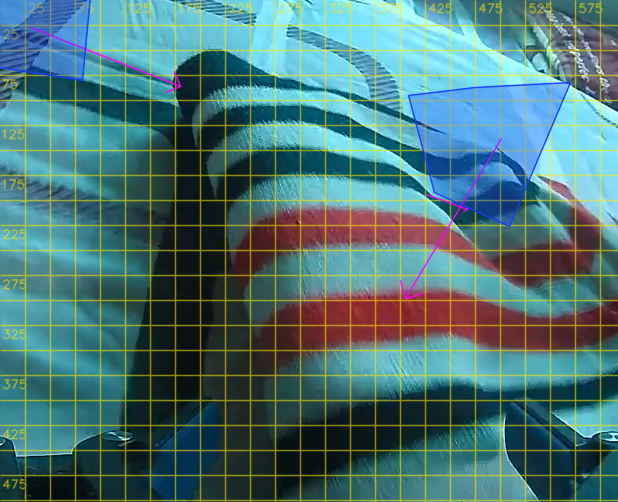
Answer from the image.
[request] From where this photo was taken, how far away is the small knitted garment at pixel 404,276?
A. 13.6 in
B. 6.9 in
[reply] B
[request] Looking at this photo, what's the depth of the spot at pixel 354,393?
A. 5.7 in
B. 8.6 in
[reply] A
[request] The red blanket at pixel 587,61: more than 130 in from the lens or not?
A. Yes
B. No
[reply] B
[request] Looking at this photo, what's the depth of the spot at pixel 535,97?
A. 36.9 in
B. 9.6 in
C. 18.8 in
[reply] C
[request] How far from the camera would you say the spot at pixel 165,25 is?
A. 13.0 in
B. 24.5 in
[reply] A
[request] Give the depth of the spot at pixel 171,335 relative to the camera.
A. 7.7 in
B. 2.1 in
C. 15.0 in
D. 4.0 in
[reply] A
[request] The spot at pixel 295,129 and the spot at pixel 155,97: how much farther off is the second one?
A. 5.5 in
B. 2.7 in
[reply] B
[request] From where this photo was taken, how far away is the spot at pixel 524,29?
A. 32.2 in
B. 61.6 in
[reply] B
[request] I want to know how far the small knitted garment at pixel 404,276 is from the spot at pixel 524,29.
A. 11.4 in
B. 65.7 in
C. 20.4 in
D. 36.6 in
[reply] B
